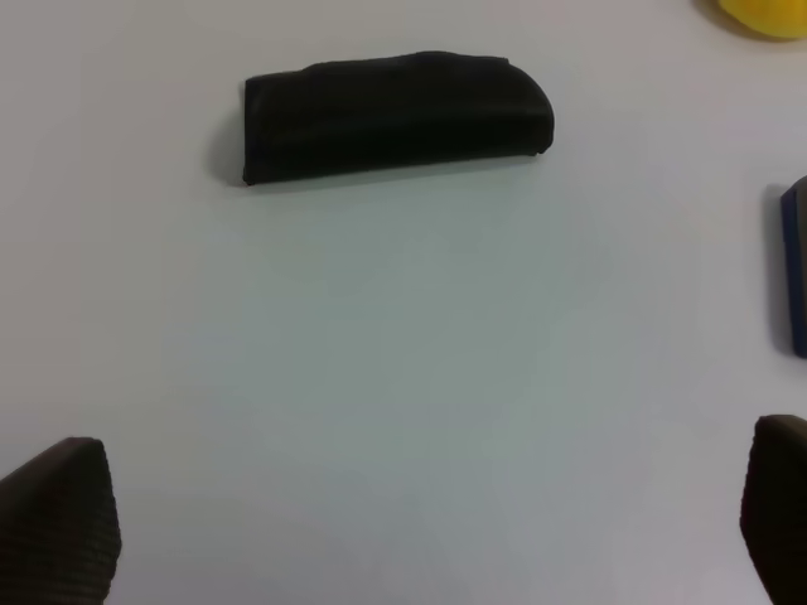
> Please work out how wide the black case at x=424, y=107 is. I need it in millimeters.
60 millimeters
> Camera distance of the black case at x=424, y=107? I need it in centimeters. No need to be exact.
42 centimeters
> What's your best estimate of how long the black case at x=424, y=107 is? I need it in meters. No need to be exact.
0.17 meters
